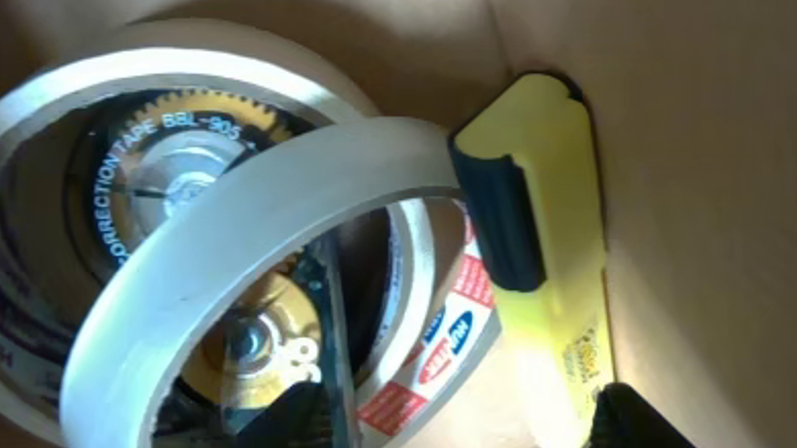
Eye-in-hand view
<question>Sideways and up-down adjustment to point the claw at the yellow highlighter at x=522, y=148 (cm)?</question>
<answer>right: 1.1 / up: 3.1</answer>
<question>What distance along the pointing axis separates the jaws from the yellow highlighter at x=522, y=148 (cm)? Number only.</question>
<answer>2.5</answer>
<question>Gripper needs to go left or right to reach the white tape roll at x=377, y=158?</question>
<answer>left</answer>
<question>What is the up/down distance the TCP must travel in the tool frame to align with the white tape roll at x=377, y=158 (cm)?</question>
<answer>up: 3.1</answer>
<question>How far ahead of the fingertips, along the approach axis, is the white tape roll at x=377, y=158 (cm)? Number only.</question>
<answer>2.3</answer>
